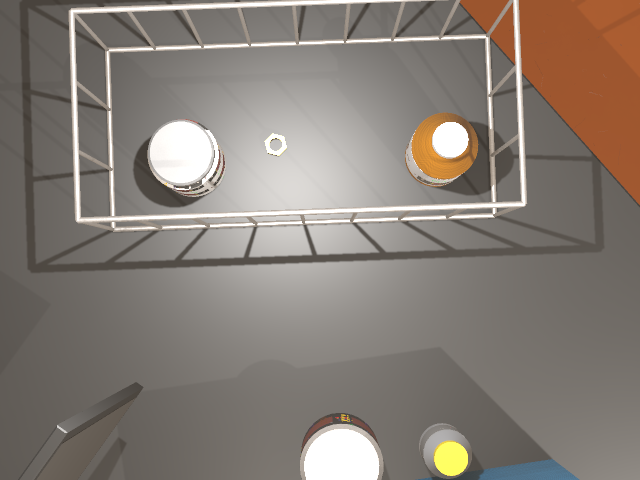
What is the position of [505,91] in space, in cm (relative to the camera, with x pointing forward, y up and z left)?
(132.6, 14.4, -17.9)

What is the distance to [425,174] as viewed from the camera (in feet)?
4.042

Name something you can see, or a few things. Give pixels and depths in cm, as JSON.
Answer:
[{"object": "nut", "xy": [269, 141], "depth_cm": 131.4}]

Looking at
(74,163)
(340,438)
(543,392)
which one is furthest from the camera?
(543,392)

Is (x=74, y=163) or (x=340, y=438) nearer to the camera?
(x=74, y=163)

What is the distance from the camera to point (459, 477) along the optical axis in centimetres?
128.7

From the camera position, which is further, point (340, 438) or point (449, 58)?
point (449, 58)

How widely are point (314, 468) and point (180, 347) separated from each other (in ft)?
0.648

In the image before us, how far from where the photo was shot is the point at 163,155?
119.7 cm

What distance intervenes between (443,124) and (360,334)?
0.253m

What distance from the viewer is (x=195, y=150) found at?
47.15 inches

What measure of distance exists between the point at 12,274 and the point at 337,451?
1.199ft

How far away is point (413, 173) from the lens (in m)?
1.295

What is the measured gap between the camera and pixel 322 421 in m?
1.271

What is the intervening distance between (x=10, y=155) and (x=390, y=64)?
1.239ft

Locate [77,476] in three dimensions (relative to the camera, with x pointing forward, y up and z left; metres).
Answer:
(1.147, -0.198, 0.203)

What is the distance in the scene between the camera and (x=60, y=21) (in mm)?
1328

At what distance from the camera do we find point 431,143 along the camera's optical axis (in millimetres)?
1184
